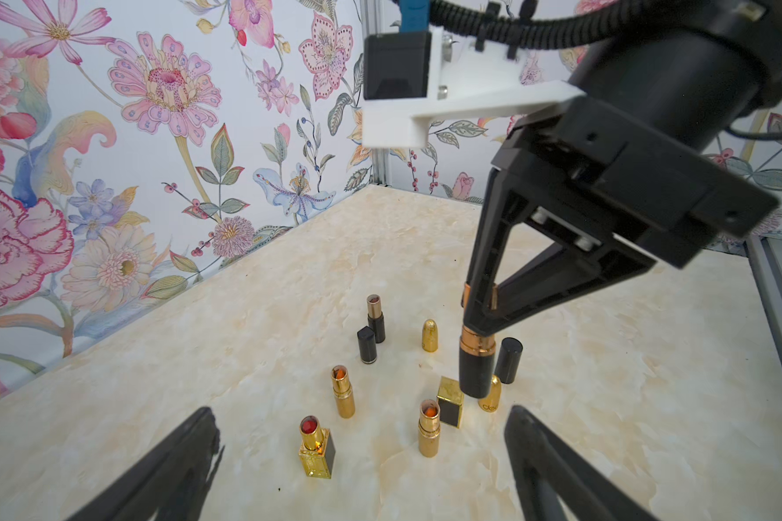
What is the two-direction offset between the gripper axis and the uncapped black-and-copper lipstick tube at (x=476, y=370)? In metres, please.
Right 0.063 metres; down 0.037 metres
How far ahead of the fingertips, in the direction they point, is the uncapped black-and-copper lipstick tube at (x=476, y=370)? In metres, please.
0.056 metres
